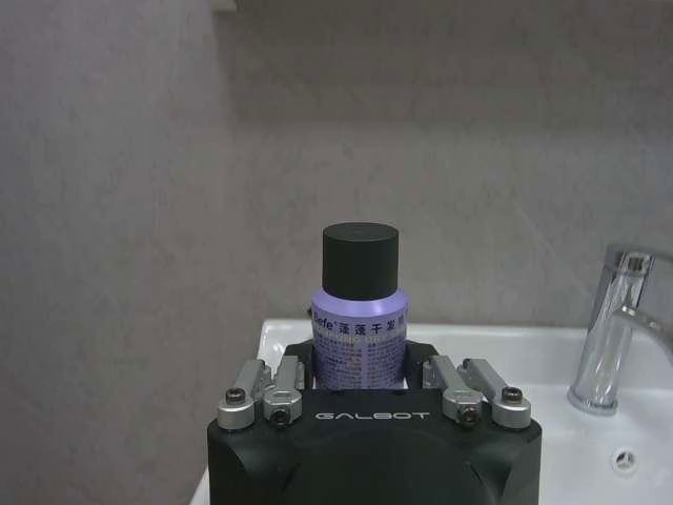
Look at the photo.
Operator: Which would the camera see as farther away: the spot at pixel (407, 128) or the spot at pixel (79, 403)?
Robot: spot at pixel (79, 403)
Operator: Measure the straight-line distance from the spot at pixel (489, 276) to the spot at pixel (149, 149). (in cm) Digits only.
Robot: 45.4
Operator: Depth reading at the spot at pixel (40, 110), in cm? Digits only.
Robot: 50.3
Operator: What's the range from the camera to the spot at pixel (178, 253), in cm? Digits only.
Robot: 53.2
Operator: The spot at pixel (489, 276) — depth, in cm? Digits only.
Robot: 52.7
Operator: The spot at pixel (224, 233): more than 71 cm from the lens or not?
Robot: No.
Operator: Now find how far the spot at pixel (178, 253) is from the spot at pixel (224, 233). (in cm) Digits only.
Robot: 6.8
Operator: Please tell me the depth of the spot at pixel (149, 149) as seen from the camera. (in cm) Digits only.
Robot: 50.7
